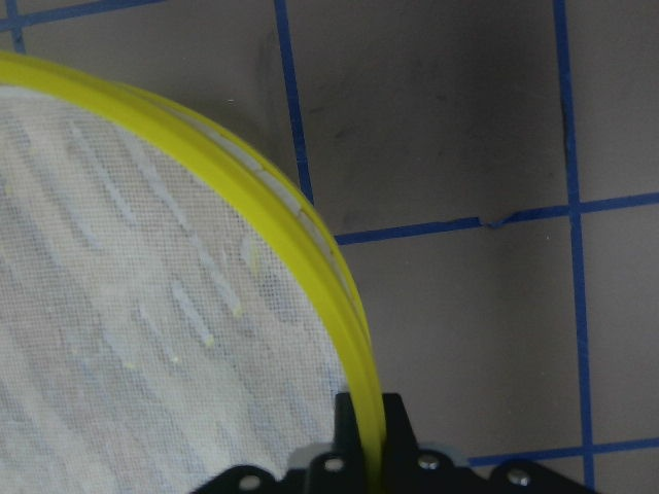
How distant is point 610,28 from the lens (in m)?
0.403

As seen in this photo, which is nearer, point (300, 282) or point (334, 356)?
point (300, 282)

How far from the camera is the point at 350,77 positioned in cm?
42.0

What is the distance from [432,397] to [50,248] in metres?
0.386

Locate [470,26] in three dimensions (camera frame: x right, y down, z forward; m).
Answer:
(0.118, -0.189, 0.408)

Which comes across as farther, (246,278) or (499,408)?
(499,408)

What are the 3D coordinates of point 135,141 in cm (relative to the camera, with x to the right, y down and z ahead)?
(-5.9, -3.2, 14.5)

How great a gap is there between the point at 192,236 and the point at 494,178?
0.337 meters

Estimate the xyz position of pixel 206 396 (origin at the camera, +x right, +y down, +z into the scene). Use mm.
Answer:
(-44, 53, 169)

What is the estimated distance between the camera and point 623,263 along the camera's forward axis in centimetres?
43.4

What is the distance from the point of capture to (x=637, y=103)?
41.2cm

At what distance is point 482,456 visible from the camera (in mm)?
471

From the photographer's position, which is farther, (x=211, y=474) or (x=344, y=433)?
(x=211, y=474)

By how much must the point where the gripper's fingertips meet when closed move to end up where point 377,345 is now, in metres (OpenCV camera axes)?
(0.032, 0.036, 0.298)

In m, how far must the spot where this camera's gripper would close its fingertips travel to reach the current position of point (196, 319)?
0.067

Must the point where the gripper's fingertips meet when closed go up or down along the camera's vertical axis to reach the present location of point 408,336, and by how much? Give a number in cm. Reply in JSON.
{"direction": "down", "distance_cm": 2.7}

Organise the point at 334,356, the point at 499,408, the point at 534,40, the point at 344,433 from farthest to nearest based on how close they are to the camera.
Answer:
the point at 499,408 > the point at 534,40 > the point at 334,356 > the point at 344,433

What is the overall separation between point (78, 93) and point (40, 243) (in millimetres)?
80

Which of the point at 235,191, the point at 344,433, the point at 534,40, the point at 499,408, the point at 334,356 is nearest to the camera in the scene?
the point at 235,191

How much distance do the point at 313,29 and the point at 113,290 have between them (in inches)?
12.83

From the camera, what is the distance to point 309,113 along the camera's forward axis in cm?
42.6

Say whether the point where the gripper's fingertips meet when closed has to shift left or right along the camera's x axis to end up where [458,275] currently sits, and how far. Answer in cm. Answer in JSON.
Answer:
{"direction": "right", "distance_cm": 10.6}

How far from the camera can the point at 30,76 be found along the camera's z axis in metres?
0.110

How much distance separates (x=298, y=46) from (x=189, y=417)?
1.123 feet

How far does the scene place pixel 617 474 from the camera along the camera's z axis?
18.37 inches

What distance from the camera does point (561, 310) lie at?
1.456ft

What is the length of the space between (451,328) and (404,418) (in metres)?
0.328
